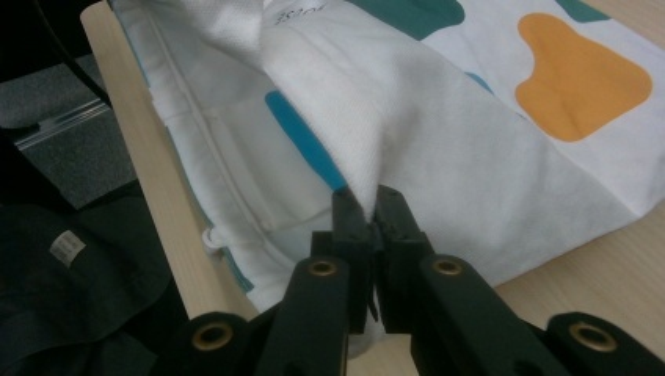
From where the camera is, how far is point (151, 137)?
1.122 ft

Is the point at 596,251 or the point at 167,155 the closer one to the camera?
the point at 596,251

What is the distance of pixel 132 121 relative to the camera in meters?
0.355

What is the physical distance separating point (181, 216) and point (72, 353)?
15.0 cm

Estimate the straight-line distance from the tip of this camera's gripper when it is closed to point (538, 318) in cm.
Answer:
20.1

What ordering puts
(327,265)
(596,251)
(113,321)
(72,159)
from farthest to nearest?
1. (72,159)
2. (113,321)
3. (596,251)
4. (327,265)

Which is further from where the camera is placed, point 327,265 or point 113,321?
point 113,321

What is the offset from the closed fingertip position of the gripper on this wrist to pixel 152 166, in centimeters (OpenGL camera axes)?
(-18.0, 2.7, -21.2)

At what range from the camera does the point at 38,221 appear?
35.4 centimetres

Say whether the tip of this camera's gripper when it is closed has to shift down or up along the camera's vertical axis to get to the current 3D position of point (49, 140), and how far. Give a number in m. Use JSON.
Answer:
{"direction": "up", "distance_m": 0.168}

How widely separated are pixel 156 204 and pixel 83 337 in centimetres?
13.3

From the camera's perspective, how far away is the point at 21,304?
28.6 centimetres

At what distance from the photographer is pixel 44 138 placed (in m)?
1.147

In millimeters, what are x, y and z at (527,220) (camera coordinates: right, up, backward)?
(107, -18, -185)

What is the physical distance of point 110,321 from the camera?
0.317 metres

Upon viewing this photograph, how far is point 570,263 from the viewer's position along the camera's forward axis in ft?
0.826

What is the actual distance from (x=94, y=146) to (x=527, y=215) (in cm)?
130.8

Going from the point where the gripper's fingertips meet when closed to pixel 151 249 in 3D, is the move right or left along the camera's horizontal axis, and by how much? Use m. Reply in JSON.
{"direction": "left", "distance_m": 0.206}

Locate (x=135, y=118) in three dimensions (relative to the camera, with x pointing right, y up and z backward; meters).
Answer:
(-0.206, 0.073, -0.357)

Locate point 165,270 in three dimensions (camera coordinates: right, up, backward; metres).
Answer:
(-0.176, -0.087, -0.360)

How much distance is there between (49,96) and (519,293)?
159.6 cm

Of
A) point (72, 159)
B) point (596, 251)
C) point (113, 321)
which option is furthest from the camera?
point (72, 159)

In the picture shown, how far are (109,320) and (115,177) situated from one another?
2.940 ft

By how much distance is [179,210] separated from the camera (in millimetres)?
298

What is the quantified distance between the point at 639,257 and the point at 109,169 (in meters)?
1.260

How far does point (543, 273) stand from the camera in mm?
249

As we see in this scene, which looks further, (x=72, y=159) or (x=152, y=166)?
(x=72, y=159)
